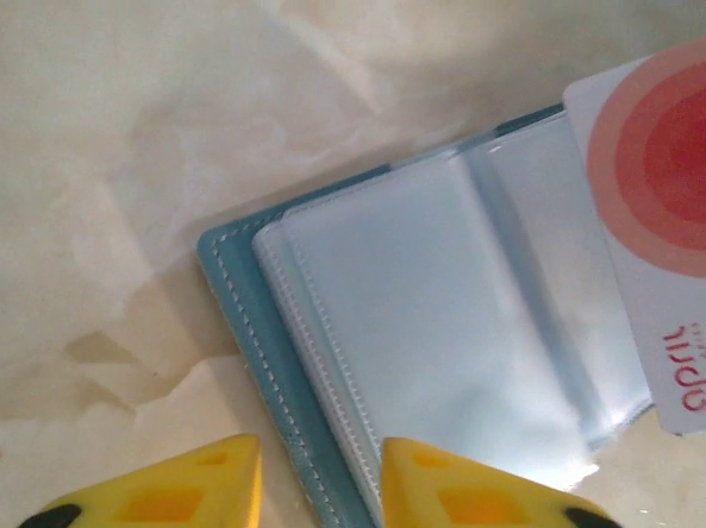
In the tool frame, what is the left/right and up/down move toward the red-and-white card at (647, 214)?
Answer:
right: 7 cm, up: 4 cm
Robot, is the open card holder at (420, 345) under 7.7 cm from your finger tips?
Answer:
yes
How far must the end effector move forward until its tips are level with the red-and-white card at (647, 214)?
Answer:
3 cm
